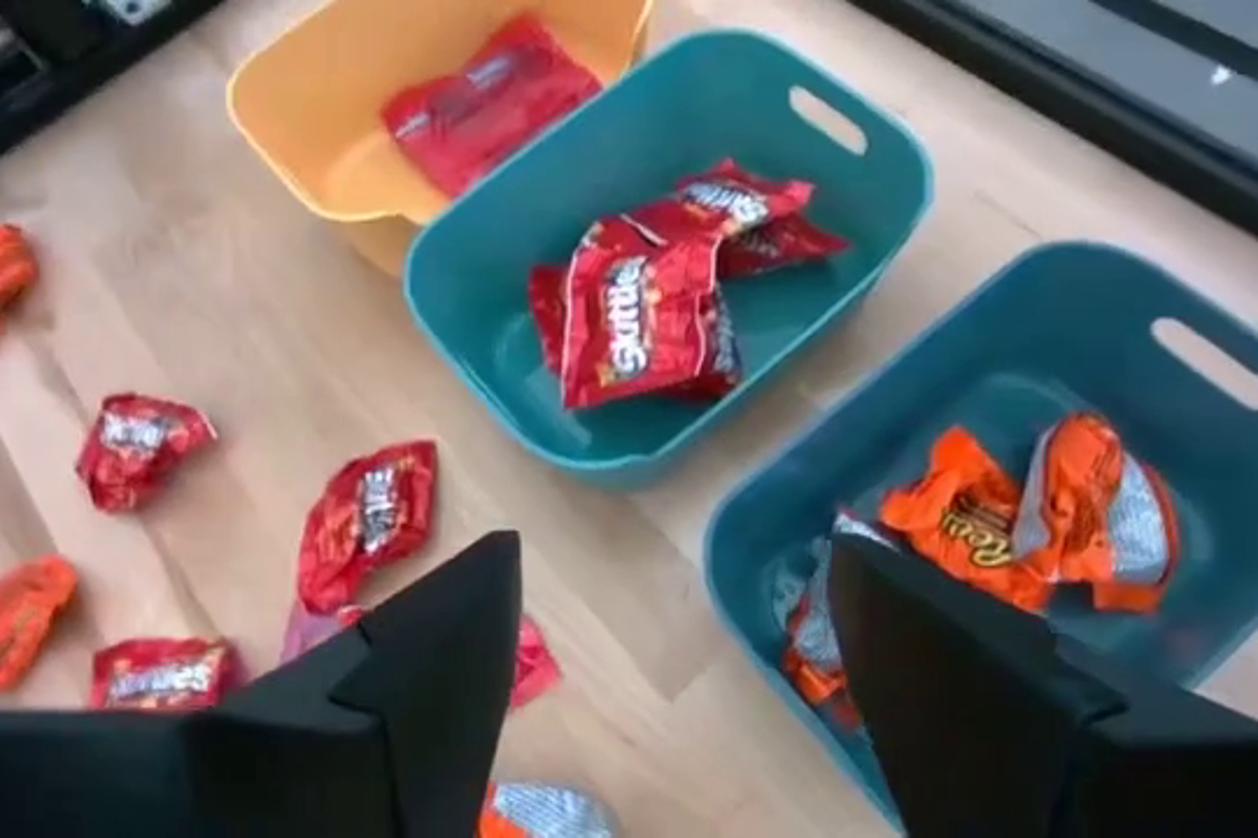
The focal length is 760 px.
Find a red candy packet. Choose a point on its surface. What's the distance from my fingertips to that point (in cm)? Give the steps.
Where the fingertips would meet: pixel (679, 550), depth ≈ 10.9 cm
Red candy packet: pixel (366, 527), depth ≈ 34.7 cm
Forward = object depth - fingertip depth = 34.7 - 10.9 = 23.8 cm
Right of the fingertips ≈ -12.1 cm
Down from the fingertips ≈ 3.0 cm
Straight-line distance = √(forward² + right² + down²) = √(23.8² + (-12.1)² + 3.0²) = 26.9 cm
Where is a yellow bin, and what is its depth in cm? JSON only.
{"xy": [366, 47], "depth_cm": 42.1}
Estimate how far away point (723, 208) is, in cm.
34.6
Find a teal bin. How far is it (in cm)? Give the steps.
Location: (693, 112)
Opposite edges: (486, 399), (848, 92)
Apparent span = √((848 - 486)² + (399 - 92)²) = 475 px
True span ≈ 21.4 cm
Depth = focal length × true span / apparent span = 760 × 21.4 / 475 = 34.2 cm
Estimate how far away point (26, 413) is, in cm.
42.5
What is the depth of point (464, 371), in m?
0.295
